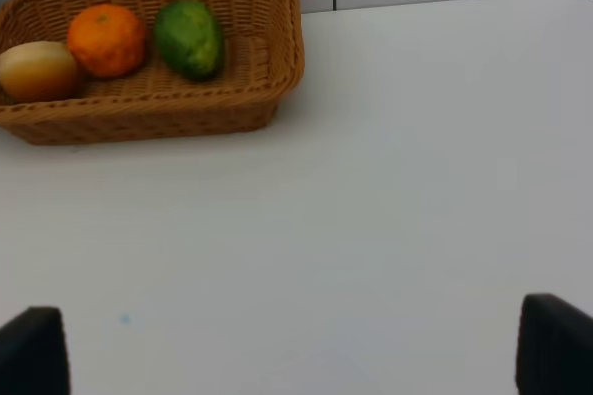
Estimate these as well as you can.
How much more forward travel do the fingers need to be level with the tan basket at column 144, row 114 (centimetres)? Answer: 37.5
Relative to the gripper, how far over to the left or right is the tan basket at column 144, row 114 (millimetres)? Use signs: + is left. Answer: +106
